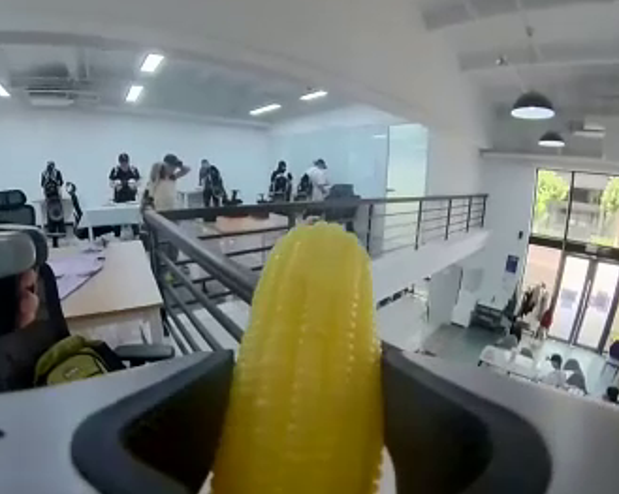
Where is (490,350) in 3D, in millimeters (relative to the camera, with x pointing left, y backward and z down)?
(-3705, -5240, 2226)

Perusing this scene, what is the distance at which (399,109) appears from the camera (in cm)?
333.1

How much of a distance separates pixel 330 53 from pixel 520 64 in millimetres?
3478

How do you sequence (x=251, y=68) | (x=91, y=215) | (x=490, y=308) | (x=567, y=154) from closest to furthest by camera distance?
(x=251, y=68) → (x=91, y=215) → (x=567, y=154) → (x=490, y=308)

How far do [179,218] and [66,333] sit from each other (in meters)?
1.317

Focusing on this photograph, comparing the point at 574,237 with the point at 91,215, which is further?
the point at 574,237

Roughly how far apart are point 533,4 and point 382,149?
3.362 m

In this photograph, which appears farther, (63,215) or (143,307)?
(63,215)

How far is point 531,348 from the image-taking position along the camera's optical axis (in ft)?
17.301

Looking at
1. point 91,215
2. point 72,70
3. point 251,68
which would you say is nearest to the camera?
point 251,68

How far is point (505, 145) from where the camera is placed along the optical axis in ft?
18.533

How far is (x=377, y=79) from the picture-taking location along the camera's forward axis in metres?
2.887

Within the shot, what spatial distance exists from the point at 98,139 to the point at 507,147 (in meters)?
9.224

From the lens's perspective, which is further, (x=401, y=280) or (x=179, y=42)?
(x=401, y=280)

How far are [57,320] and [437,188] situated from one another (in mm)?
5558

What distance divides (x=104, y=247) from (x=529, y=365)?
6724 mm

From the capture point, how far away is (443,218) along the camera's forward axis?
519.3cm

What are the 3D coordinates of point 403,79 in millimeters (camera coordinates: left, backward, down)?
(-1250, -3231, -2179)

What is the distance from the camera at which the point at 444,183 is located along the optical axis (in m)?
5.200

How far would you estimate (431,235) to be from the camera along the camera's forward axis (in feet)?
16.737

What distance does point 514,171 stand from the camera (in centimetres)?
590.7

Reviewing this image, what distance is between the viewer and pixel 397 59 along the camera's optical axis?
3.072 m

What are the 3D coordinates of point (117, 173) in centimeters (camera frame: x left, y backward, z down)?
(333.0, -426.0, -119.3)
